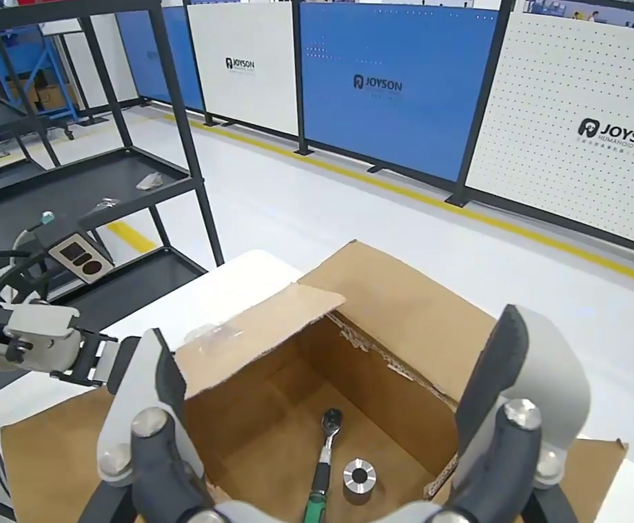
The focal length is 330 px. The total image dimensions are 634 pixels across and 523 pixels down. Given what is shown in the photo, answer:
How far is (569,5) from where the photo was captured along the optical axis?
1.549m

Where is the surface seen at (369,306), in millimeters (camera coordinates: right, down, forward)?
(67, 61, 429)

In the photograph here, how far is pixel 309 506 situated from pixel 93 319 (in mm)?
812

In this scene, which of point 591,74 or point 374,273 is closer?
point 374,273

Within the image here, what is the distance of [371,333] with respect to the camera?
1.305ft

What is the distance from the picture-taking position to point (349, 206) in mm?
2252

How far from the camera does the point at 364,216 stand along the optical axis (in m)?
2.137

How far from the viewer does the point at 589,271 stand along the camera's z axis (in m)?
1.666

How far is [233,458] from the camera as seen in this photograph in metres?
0.430

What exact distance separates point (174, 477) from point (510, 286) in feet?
5.967

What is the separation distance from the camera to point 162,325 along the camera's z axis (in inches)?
25.76

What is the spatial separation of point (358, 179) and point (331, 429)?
233.4cm

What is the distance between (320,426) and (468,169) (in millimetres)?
2179

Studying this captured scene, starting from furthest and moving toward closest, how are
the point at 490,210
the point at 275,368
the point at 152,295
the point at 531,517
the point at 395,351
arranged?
the point at 490,210 → the point at 152,295 → the point at 275,368 → the point at 395,351 → the point at 531,517

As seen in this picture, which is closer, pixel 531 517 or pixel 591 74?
pixel 531 517

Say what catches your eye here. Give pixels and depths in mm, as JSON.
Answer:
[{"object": "ratchet", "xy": [325, 461], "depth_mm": 411}]

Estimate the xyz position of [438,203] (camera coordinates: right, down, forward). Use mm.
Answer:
(837, -391, 2283)

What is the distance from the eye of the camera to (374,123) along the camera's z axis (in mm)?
2489
